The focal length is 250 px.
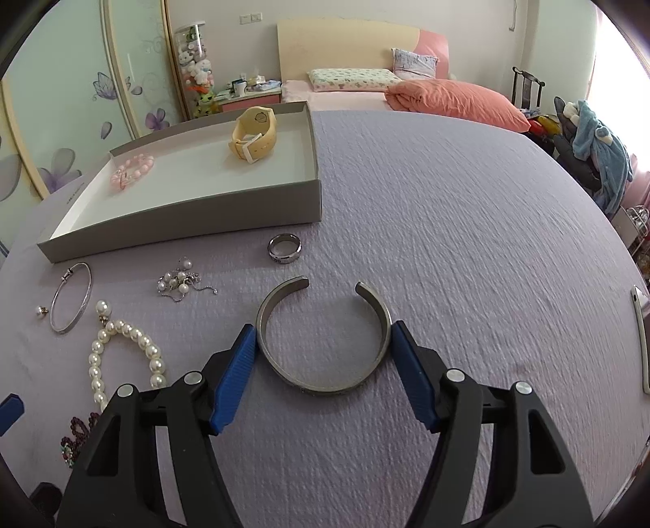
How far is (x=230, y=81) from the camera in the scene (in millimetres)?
1562

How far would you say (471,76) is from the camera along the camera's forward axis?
5.474 feet

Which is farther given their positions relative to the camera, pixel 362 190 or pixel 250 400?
pixel 362 190

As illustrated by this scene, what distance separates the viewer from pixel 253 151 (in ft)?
0.721

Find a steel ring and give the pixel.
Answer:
(284, 248)

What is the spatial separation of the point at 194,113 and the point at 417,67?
6.164ft

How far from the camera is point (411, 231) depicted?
169 millimetres

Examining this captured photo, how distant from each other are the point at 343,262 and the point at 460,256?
0.082 m

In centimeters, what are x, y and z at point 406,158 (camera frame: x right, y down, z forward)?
(8.6, -11.0, 23.6)

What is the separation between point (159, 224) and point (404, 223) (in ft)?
0.587

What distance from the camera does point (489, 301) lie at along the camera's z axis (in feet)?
0.431

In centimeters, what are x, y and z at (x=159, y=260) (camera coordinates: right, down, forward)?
(-12.2, -0.2, 15.8)

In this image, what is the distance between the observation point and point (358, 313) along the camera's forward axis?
132 mm

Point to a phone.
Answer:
[642,337]

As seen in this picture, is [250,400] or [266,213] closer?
[250,400]

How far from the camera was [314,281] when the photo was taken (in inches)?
5.70

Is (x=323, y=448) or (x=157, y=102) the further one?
(x=157, y=102)

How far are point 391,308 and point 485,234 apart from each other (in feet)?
0.351

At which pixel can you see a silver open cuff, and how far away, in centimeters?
(325, 382), 10.9 centimeters

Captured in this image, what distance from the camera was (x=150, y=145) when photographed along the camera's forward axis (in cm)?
27.4
